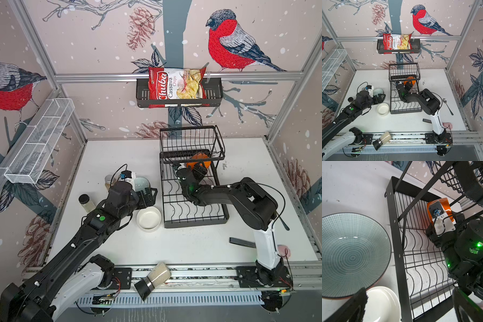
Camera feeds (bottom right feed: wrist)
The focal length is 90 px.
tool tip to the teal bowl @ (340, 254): 12.9 cm
